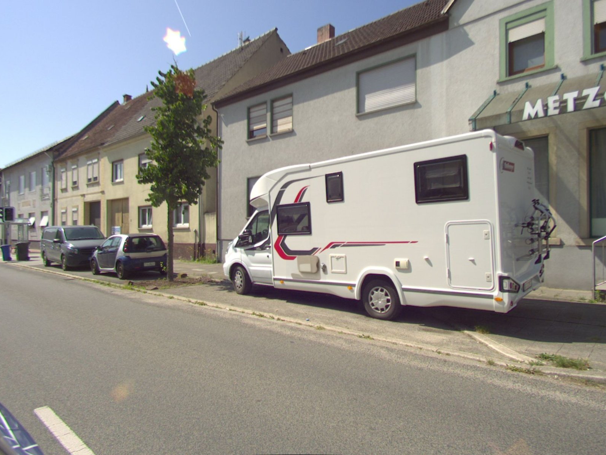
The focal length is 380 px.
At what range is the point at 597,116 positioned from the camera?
8.26 m

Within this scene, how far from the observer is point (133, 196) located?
2246 centimetres

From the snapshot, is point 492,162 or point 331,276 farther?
point 331,276

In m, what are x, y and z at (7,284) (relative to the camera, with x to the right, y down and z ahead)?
(-9.42, 1.78, 11.94)

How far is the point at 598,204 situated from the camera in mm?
8376

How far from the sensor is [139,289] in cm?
1058

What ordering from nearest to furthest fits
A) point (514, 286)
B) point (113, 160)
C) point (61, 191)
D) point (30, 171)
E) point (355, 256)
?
1. point (514, 286)
2. point (355, 256)
3. point (113, 160)
4. point (61, 191)
5. point (30, 171)

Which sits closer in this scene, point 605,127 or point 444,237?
point 444,237

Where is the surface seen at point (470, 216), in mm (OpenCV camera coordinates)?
(2338, -152, 5306)

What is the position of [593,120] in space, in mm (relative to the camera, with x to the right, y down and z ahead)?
(6300, -2264, 8262)

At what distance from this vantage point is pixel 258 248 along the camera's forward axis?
8.63 m

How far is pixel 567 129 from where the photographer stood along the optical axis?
8578mm

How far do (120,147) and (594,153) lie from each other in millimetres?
23454

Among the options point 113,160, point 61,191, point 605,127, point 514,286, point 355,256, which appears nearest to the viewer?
point 514,286

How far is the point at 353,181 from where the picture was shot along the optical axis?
21.5ft

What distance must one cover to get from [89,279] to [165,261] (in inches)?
118

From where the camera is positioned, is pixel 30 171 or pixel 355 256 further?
pixel 30 171

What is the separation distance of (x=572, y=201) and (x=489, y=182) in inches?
193

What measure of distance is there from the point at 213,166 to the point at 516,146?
8.49 m

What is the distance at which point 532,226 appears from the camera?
6001mm

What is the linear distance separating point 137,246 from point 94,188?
16.6 m

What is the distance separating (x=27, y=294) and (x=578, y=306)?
12.6 metres

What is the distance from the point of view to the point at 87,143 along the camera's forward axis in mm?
30010
